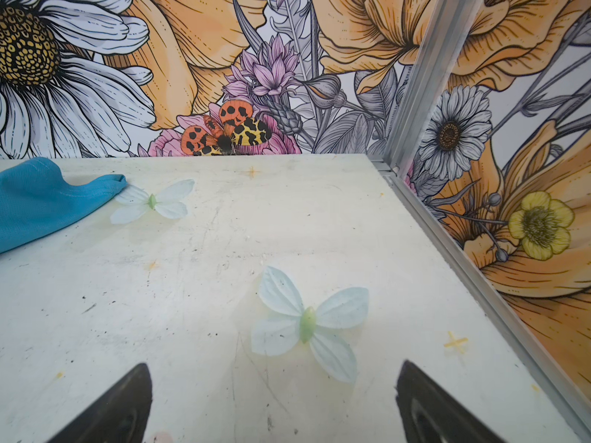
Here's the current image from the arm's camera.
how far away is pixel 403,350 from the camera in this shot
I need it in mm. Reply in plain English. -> Pixel 403,350 has a depth from the camera of 205 millimetres.
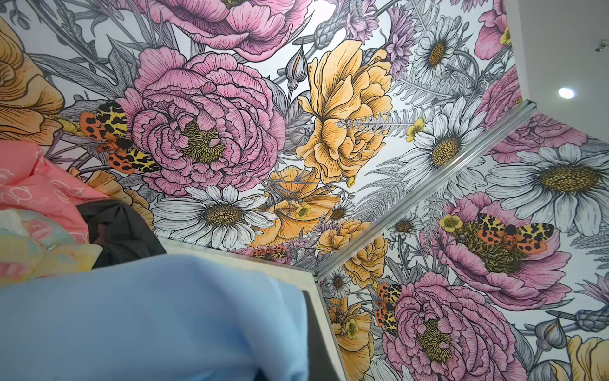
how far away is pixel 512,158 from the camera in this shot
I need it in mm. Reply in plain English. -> Pixel 512,158 has a depth from the camera of 654 millimetres.
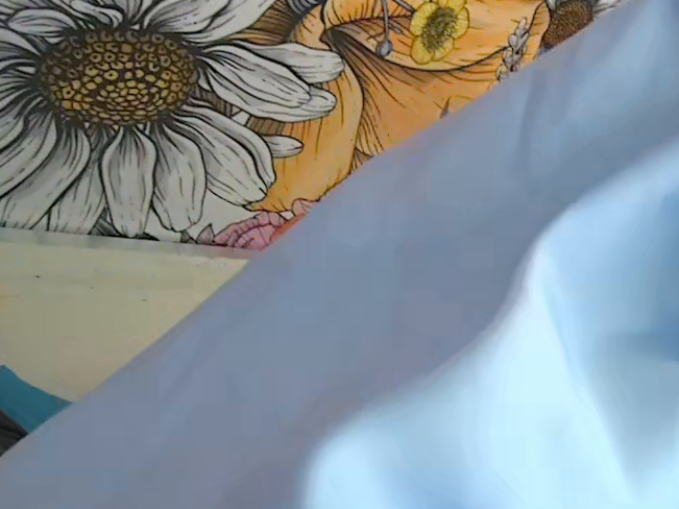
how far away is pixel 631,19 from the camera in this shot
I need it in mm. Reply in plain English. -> Pixel 631,19 has a depth from the camera of 109 millimetres.
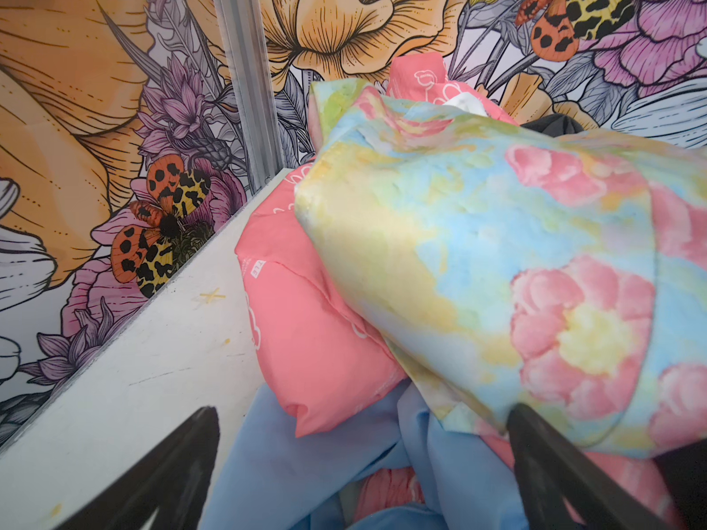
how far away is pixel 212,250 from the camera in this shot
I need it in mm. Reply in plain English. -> Pixel 212,250 has a depth from the camera of 321 millimetres.
